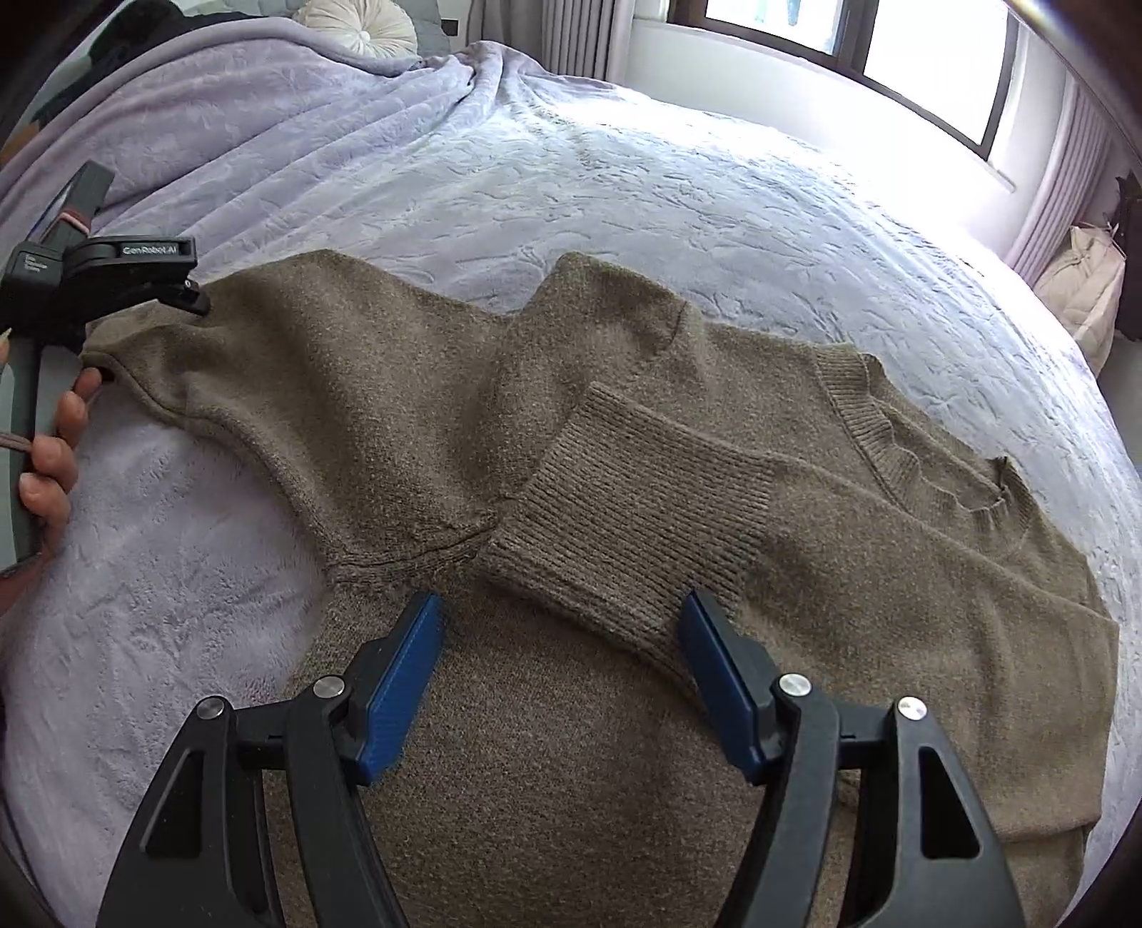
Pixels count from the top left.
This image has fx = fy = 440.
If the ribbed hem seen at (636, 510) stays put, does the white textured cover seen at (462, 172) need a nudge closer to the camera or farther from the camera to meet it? closer
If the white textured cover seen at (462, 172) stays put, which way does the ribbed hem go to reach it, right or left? left
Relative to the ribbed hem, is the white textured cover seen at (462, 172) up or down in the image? up
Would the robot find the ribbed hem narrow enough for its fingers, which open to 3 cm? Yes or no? no
